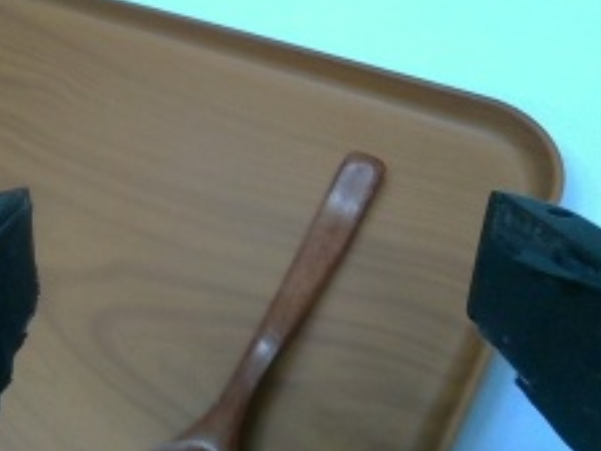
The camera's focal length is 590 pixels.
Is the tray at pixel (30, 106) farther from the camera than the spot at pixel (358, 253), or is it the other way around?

The tray at pixel (30, 106).

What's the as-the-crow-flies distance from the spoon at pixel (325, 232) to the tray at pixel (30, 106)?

Roughly 16.3 centimetres.

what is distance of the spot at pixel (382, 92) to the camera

Roughly 24.7 centimetres.

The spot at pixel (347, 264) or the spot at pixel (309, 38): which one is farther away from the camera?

The spot at pixel (309, 38).

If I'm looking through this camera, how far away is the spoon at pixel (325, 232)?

Roughly 21.7 centimetres.

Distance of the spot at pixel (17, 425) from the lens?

Roughly 18.9 centimetres.

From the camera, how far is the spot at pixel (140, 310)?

Roughly 20.8 centimetres.

